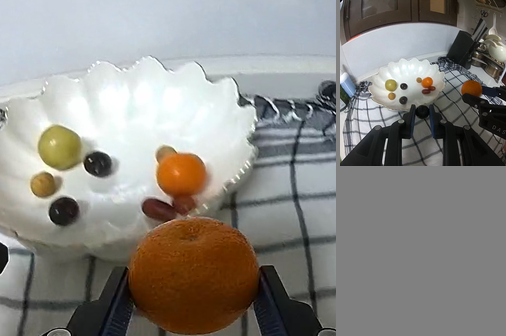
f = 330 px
the bowl at (226, 105) distance from point (43, 249)	8.9in
sensor-to-bowl at (226, 105) distance	13.3in
3D dist point (55, 128) to point (157, 216)	5.8in
point (210, 307) depth value	3.8in
closer to viewer point (98, 265) vs point (41, 149)	point (98, 265)
distance from camera to point (43, 249)	8.4in
point (322, 124) observed depth	15.0in
point (157, 216) range from camera	11.1in
